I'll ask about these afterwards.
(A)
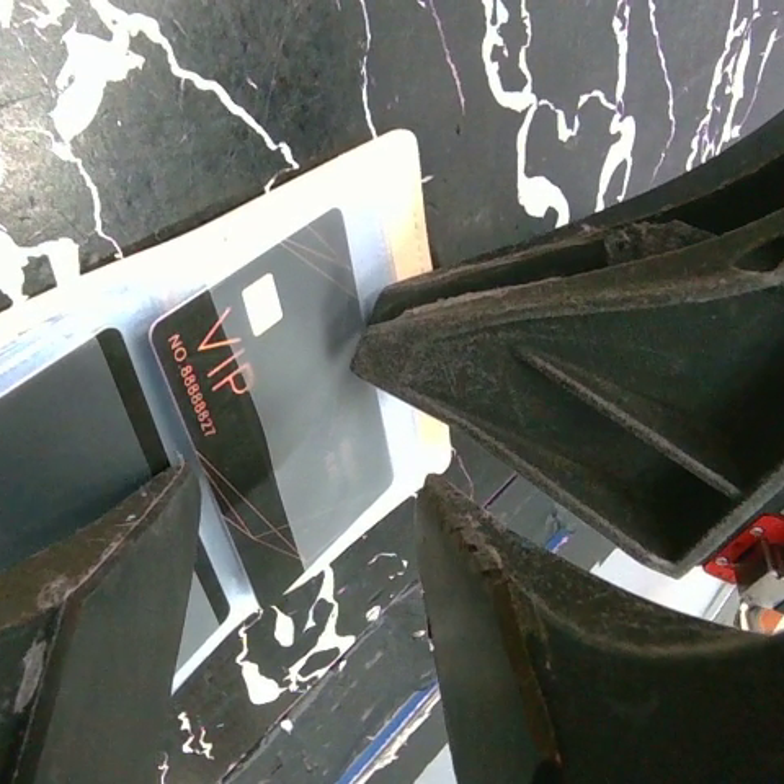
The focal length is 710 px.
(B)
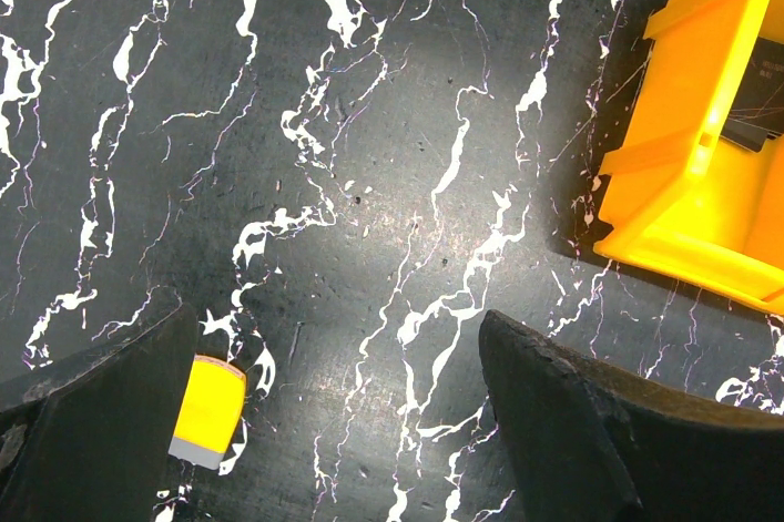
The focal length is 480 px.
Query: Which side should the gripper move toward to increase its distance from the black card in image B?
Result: Left
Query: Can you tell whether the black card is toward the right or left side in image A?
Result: Left
